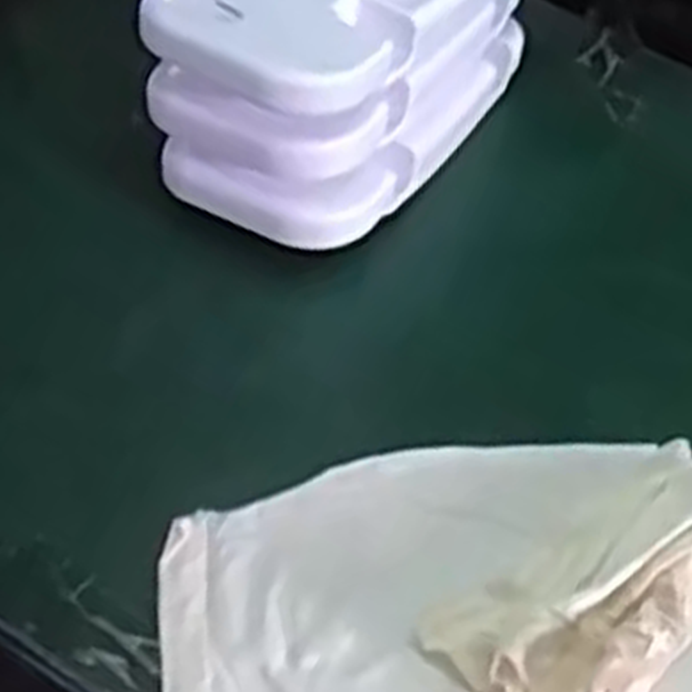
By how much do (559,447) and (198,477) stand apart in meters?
0.176

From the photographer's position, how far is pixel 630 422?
63.3 centimetres

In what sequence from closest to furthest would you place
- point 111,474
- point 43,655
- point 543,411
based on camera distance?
1. point 43,655
2. point 111,474
3. point 543,411

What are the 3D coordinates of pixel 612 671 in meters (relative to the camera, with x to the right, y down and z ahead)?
(0.106, 0.129, 0.484)

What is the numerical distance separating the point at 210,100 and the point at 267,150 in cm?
4.0

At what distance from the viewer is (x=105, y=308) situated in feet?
2.085

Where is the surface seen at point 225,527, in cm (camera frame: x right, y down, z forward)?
(-5.4, 8.1, 56.1)

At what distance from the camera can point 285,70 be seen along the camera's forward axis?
645mm

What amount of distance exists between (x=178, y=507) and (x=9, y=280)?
0.155 meters

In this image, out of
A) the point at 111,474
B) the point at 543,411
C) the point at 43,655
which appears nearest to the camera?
the point at 43,655

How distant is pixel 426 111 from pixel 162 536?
0.298 meters

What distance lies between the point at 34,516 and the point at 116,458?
0.045 metres

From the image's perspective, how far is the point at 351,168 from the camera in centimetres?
66.9

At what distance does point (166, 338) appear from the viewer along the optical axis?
63.0cm

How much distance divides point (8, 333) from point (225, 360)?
10.2cm

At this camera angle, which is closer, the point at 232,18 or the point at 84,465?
the point at 84,465

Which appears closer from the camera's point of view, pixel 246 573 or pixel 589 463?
pixel 246 573

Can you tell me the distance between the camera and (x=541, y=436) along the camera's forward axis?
621 millimetres

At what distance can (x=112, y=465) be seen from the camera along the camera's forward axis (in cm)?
57.4

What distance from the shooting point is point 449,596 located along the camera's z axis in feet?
1.776

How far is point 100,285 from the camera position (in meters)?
0.649

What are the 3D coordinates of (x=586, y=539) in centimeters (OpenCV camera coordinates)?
(11.0, 8.9, 56.7)

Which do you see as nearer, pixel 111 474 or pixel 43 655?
pixel 43 655
